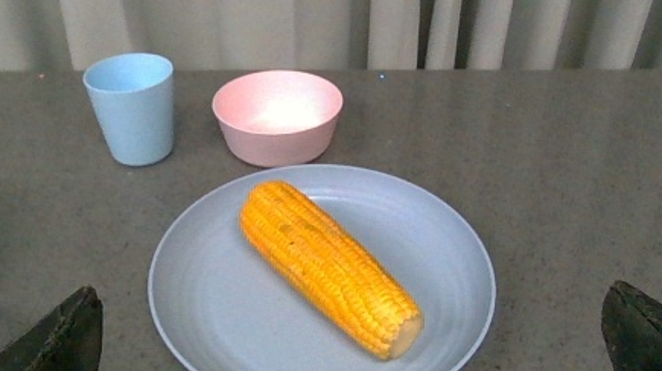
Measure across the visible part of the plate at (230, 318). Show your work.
Real span ≈ 21.6 cm
Edge pixels: (149, 291), (495, 291)
Span in the image = 495 - 149 = 346 px
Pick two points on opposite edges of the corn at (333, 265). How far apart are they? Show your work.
Real span ≈ 4.8 cm
Edge pixels: (305, 295), (357, 240)
Span in the image = √((357 - 305)² + (295 - 240)²) = 76 px
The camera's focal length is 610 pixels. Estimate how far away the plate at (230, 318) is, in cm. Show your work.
Distance from the camera = focal length × real span / span in the image = 610 × 21.6 / 346 = 38.1 cm
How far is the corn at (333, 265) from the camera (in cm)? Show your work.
Distance from the camera = focal length × real span / span in the image = 610 × 4.8 / 76 = 38.5 cm
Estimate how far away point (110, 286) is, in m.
0.421
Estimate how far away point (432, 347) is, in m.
0.365
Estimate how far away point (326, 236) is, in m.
0.387
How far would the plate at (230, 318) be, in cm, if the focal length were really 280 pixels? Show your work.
Distance from the camera = focal length × real span / span in the image = 280 × 21.6 / 346 = 17.5 cm
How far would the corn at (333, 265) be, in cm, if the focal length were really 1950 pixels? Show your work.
Distance from the camera = focal length × real span / span in the image = 1950 × 4.8 / 76 = 123.2 cm
